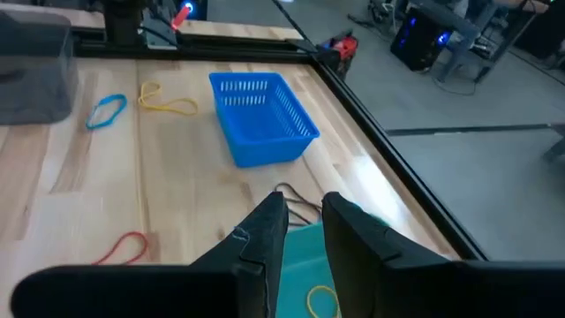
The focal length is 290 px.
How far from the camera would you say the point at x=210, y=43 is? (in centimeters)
57.0 centimeters.

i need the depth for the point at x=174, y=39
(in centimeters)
52.3 centimeters.

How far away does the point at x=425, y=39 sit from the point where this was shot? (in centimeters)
286.7 centimeters.

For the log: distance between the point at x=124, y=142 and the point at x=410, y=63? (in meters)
3.265 meters.

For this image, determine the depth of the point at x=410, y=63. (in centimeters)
304.3 centimeters.

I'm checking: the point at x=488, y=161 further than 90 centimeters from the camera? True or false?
True.

